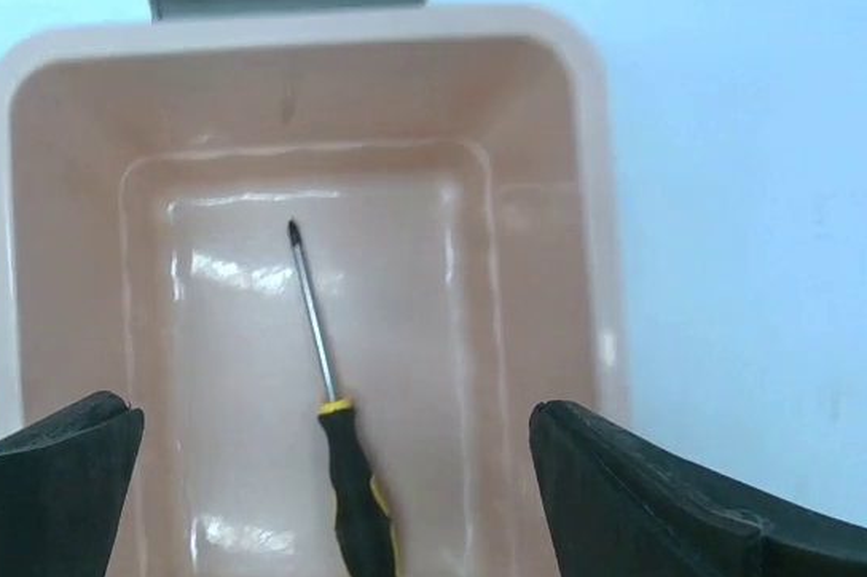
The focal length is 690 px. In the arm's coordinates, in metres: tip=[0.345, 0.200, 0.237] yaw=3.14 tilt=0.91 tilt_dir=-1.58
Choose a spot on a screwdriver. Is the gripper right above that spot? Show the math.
Screwdriver: at (365, 533)
Going straight down, the gripper lands at: (331, 370)
Gap right in the picture ~ 0.017 m
Gap up in the picture ~ -0.078 m
Picture right, in the arm's axes = (cos(yaw), sin(yaw)) = (cos(3.14), sin(3.14)) = (-1.000, 0.002)
Picture up, in the arm's axes = (-sin(yaw), cos(yaw)) = (-0.002, -1.000)
Move = gap right * picture right + gap up * picture up = 0.017 * (-1.000, 0.002) + (-0.078) * (-0.002, -1.000) = (-0.017, 0.078) m
Target = tip + move = (0.345, 0.200) + (-0.017, 0.078) = (0.328, 0.278) m
Length of the move = sqrt((-0.017)**2 + 0.078**2) = 0.080 m
Lined up (within 0.02 m)? 0.080 >= 0.02, so no
